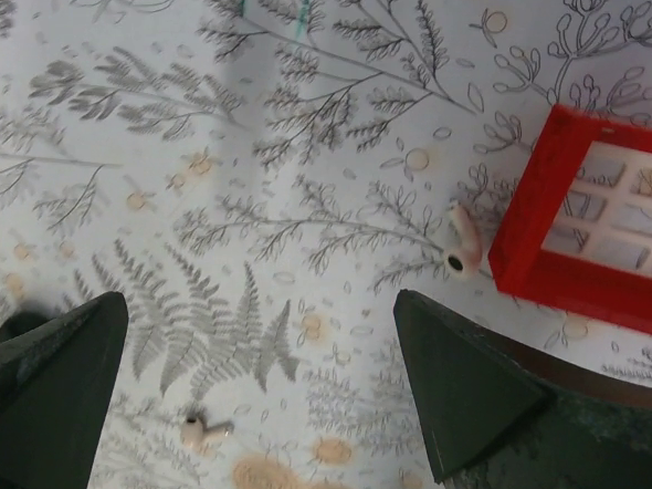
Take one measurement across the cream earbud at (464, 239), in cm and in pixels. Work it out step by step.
True span ≈ 2.6 cm
Opposite edges: (459, 277), (468, 214)
Span in the image = √((468 − 459)² + (277 − 214)²) = 64 px
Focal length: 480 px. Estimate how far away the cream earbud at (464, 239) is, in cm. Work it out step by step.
Distance = focal length × true span ÷ span in the image = 480 × 2.6 ÷ 64 = 19.5 cm
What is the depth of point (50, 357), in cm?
9.7
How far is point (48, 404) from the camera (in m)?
0.097
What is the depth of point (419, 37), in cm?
17.5
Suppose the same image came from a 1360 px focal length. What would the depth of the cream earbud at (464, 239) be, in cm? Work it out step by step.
Distance = focal length × true span ÷ span in the image = 1360 × 2.6 ÷ 64 = 55.2 cm
